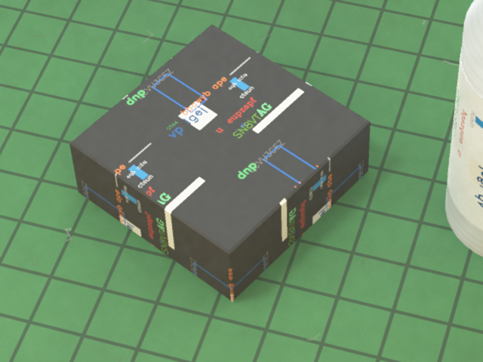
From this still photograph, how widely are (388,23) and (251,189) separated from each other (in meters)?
0.123

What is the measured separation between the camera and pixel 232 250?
1.790 feet

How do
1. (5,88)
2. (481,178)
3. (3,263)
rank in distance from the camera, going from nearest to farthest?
(481,178) → (3,263) → (5,88)

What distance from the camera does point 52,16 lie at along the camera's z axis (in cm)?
65.8

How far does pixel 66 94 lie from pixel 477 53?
187 mm

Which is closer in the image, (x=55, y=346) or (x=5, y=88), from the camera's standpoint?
(x=55, y=346)

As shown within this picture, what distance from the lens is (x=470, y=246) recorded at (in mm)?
577

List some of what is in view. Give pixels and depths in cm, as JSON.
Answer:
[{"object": "box", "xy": [221, 159], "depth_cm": 57.0}]

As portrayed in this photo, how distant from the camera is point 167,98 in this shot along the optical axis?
588mm

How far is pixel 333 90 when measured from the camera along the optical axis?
628 millimetres

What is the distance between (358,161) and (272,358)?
83 mm

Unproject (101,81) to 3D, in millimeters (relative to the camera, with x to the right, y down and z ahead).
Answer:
(-55, -39, 635)

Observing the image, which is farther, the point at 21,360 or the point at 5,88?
the point at 5,88

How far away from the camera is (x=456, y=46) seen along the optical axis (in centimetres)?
64.0

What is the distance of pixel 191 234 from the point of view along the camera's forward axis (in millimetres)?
556

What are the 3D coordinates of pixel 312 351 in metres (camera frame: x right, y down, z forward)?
(0.024, 0.058, 0.554)

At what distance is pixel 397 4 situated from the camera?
655mm

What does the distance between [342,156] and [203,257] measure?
0.204 feet
